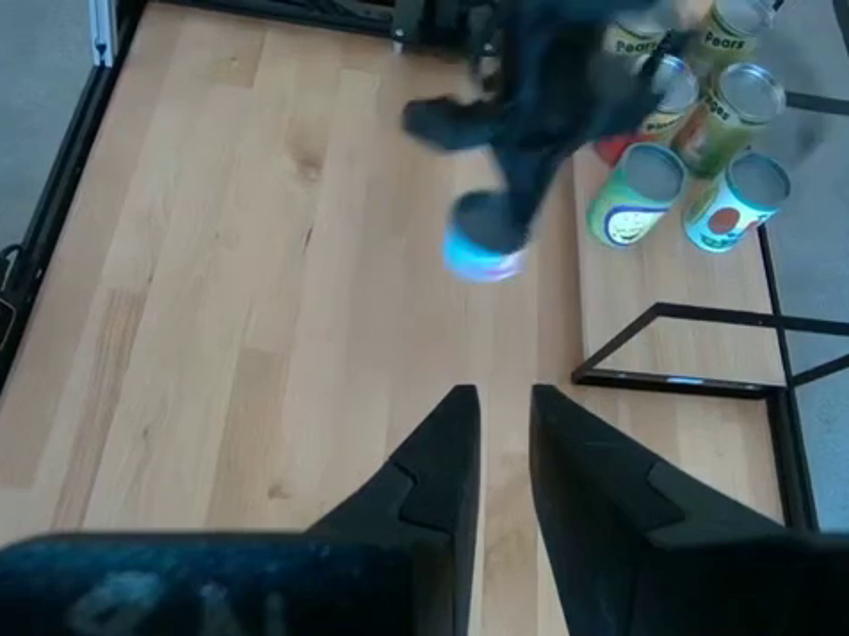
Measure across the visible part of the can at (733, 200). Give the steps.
Physical size ≈ 5.7 cm
Edges: (715, 182), (758, 225)
Size in the image = √((758 - 715)² + (225 - 182)²) = 61 px
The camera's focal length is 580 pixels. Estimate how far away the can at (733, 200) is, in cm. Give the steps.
Depth = focal length · physical size / size in the image = 580 · 5.7 / 61 = 54.2 cm
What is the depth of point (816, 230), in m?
1.80
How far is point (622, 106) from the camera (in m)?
0.34
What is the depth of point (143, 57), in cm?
64.9
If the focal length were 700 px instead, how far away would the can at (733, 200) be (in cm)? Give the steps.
Depth = focal length · physical size / size in the image = 700 · 5.7 / 61 = 65.4 cm
